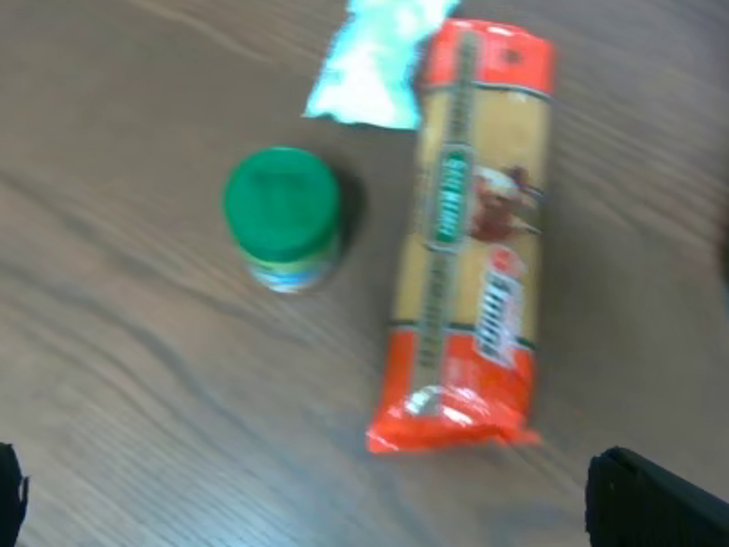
The spot at pixel x=305, y=53 appears at a camera distance of 46.8 centimetres.
The spot at pixel x=663, y=156 appears at a camera distance of 43.7 centimetres.
The range from the camera to the spot at pixel x=65, y=329 is 38.6 centimetres.
Depth-wise, of the spot at pixel x=4, y=11 and the spot at pixel x=103, y=271, the nearer is the spot at pixel x=103, y=271.
